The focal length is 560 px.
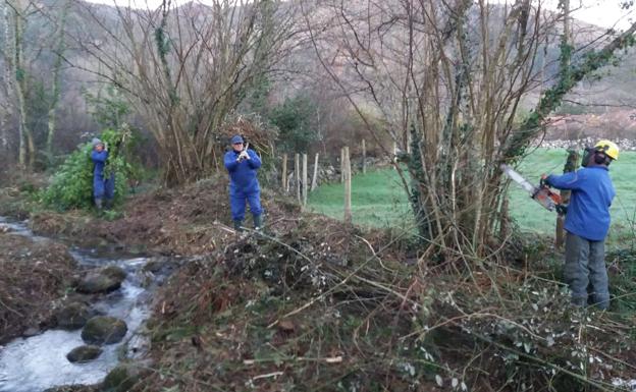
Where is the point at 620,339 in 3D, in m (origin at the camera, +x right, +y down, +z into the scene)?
(2.75, 1.31, 5.12)

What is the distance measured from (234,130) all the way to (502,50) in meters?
8.11

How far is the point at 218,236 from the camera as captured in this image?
9.23 meters

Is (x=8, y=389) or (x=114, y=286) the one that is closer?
(x=8, y=389)

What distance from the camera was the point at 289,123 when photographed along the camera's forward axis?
2039cm

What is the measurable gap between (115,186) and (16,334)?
22.4 ft

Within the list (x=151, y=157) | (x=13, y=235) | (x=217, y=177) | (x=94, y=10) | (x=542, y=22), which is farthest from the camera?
(x=151, y=157)

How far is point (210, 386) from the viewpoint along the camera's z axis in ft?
15.7

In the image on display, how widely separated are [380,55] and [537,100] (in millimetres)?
2001

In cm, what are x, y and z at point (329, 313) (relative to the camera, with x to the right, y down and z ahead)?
(11, 112, 536)

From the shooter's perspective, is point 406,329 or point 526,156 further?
point 526,156

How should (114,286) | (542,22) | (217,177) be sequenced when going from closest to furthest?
(542,22)
(114,286)
(217,177)

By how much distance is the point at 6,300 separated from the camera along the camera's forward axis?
6820 mm

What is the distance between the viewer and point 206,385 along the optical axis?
15.8ft

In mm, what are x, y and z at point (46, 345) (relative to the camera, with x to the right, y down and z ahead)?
(-3005, 1658, 6230)

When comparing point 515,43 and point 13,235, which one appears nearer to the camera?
point 515,43

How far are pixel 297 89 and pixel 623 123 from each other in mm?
13841

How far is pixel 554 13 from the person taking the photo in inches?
256

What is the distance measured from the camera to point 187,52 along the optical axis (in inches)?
516

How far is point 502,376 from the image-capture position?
4.91 metres

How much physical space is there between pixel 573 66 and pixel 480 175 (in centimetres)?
168

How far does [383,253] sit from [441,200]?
940mm

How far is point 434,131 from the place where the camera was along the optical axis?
6730 millimetres
